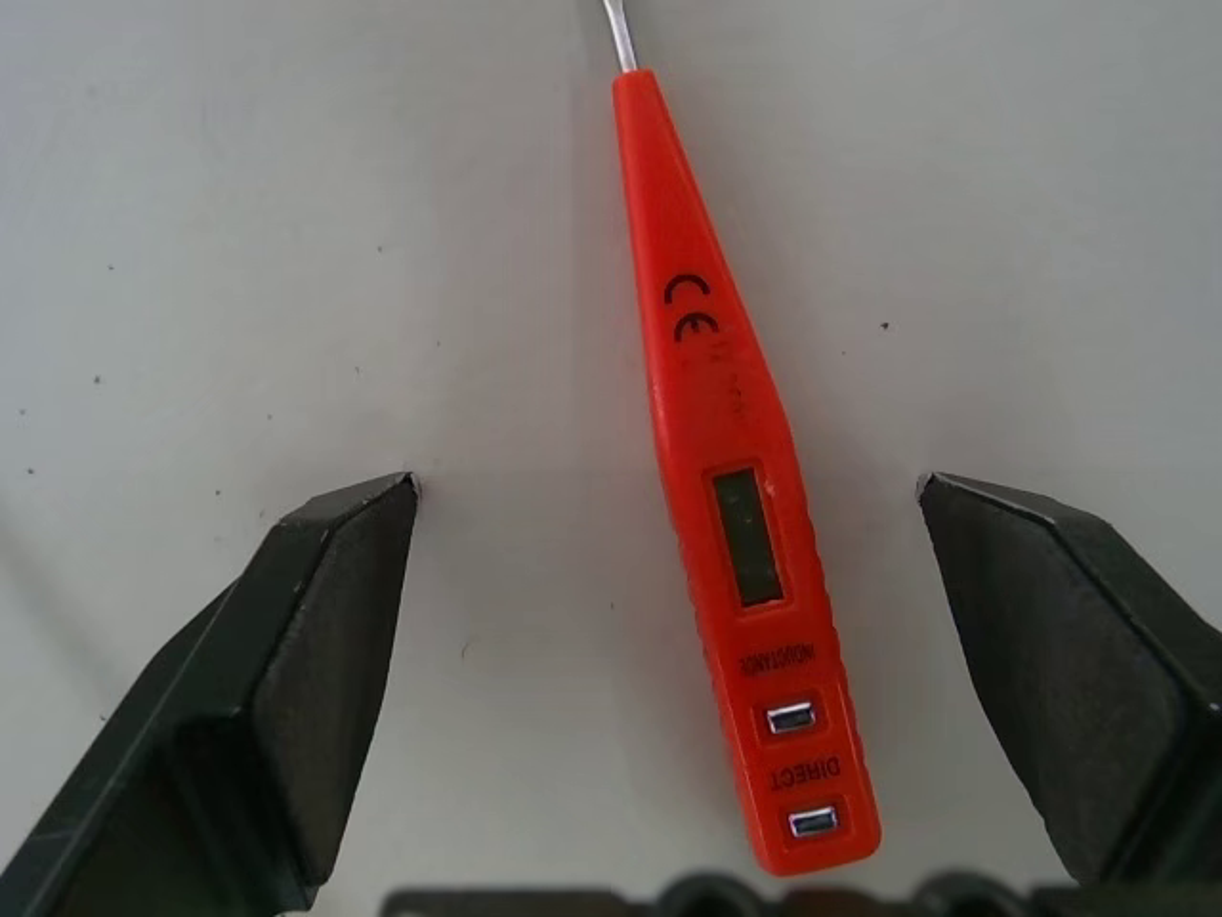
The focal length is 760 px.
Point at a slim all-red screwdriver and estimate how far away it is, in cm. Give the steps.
Pixel: (736, 505)
Endpoints: (658, 448), (786, 417)
Size in pixels = sqrt((786 - 658)^2 + (448 - 417)^2) = 132 px
Actual size ≈ 1.5 cm
Distance = focal length * actual size / size in pixels = 760 * 1.5 / 132 = 8.6 cm
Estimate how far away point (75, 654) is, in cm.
10.4
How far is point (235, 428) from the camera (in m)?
0.099
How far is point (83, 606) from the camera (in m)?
0.103
